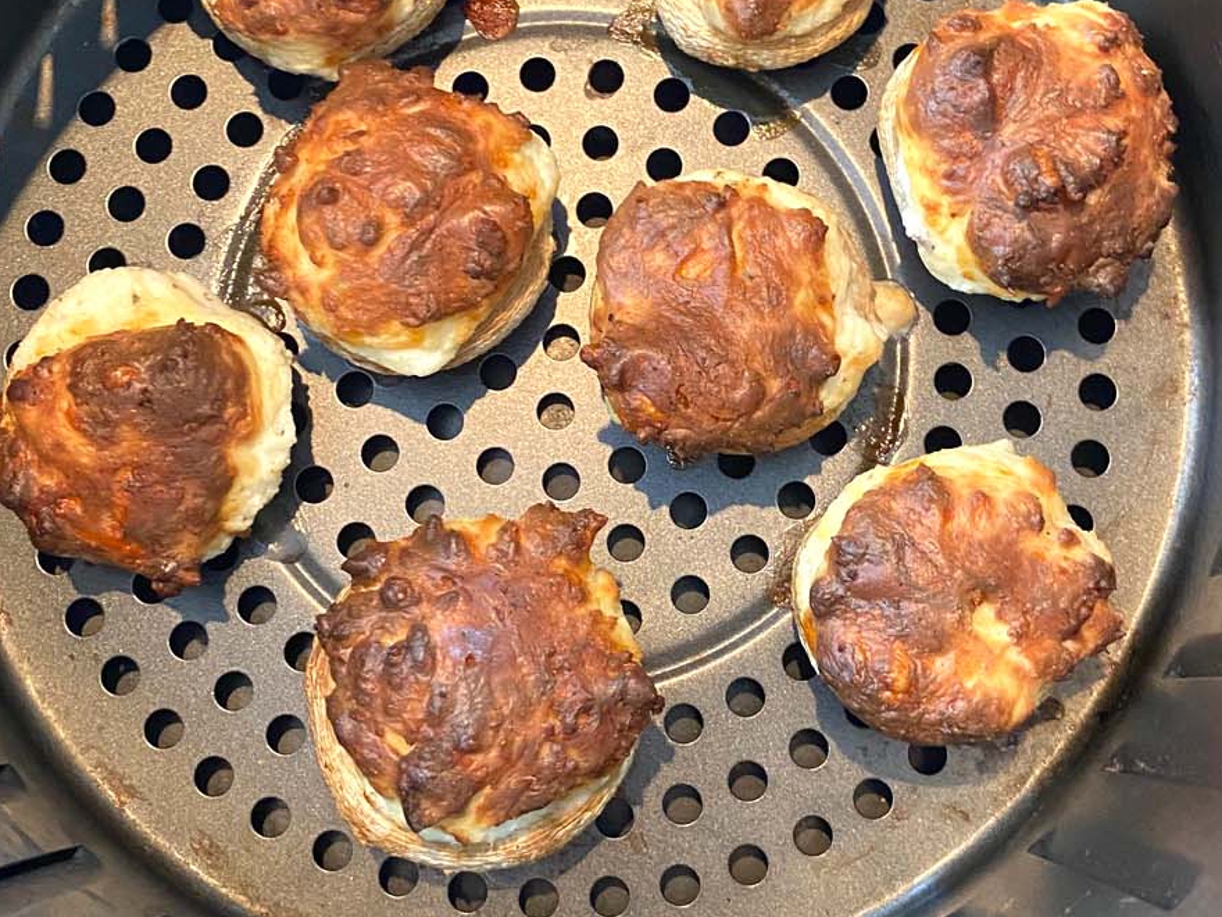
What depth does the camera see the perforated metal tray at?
26.4cm
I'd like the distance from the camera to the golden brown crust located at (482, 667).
23.3cm
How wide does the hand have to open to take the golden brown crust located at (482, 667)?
4.2cm
